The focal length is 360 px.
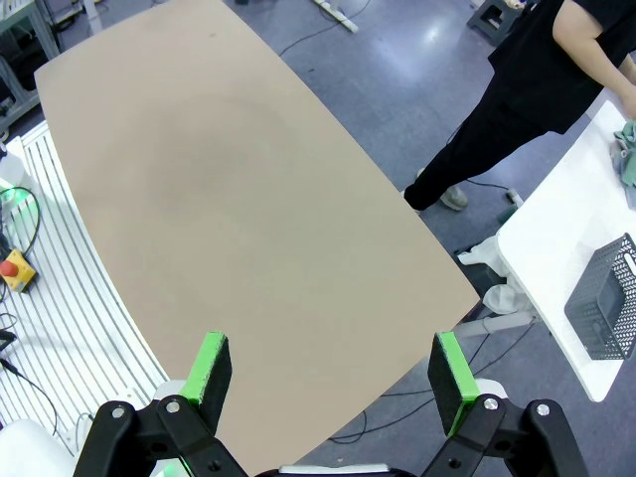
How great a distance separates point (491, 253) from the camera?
51.16 inches

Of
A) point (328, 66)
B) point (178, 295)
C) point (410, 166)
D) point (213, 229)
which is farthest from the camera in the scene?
point (328, 66)

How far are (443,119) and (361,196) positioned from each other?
5.258ft

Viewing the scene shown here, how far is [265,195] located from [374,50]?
1.921 metres

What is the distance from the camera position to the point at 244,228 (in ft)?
2.254

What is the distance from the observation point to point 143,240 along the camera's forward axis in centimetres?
64.4

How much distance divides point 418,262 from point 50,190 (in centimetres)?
94.6

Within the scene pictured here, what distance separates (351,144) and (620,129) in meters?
1.286

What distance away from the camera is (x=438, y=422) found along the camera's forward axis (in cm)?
150.9

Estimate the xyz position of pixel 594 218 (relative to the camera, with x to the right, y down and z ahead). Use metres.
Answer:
(0.859, -0.091, 0.888)

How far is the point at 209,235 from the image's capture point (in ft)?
2.201

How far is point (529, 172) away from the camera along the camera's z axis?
80.98 inches

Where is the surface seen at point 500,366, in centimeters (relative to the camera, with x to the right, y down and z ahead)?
(92.8, 60.9, 162.0)

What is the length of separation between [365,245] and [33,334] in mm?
819

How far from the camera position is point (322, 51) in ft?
6.722

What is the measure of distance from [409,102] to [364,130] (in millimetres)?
408

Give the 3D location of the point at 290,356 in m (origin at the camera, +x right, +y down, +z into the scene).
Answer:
(-0.052, 0.196, 0.629)

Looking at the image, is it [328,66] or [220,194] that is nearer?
[220,194]

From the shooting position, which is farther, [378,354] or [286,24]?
[286,24]

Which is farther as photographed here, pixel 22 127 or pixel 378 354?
pixel 22 127

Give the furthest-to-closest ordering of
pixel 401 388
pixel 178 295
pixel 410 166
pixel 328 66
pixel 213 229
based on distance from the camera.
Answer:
pixel 328 66 > pixel 410 166 > pixel 401 388 > pixel 213 229 > pixel 178 295

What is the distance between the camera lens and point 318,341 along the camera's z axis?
64.6 cm

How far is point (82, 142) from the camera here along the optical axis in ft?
2.227
